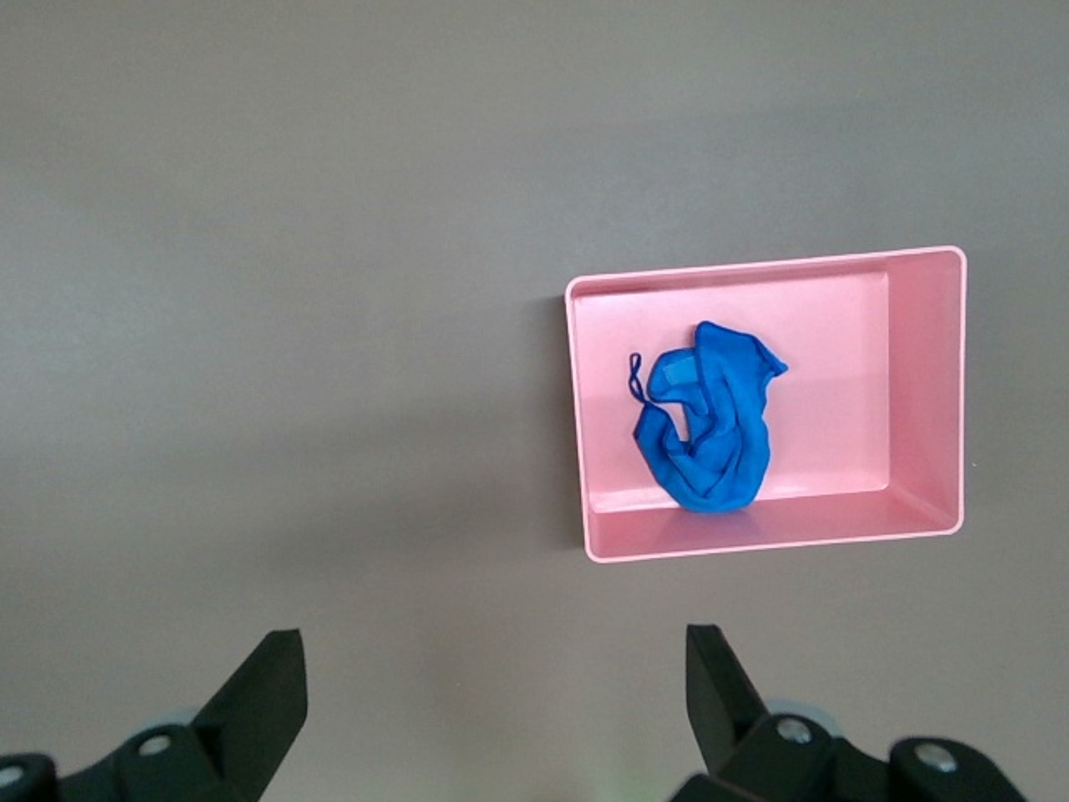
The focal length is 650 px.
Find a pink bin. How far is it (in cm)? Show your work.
Location: (866, 326)
Opposite edges: (577, 420), (963, 388)
Apparent span = √((963 − 577)² + (420 − 388)²) = 387 px
True span ≈ 33.4 cm
Distance = focal length × true span / apparent span = 650 × 33.4 / 387 = 56.1 cm
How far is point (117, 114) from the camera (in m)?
0.601
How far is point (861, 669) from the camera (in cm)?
67.1
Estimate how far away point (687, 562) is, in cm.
65.7
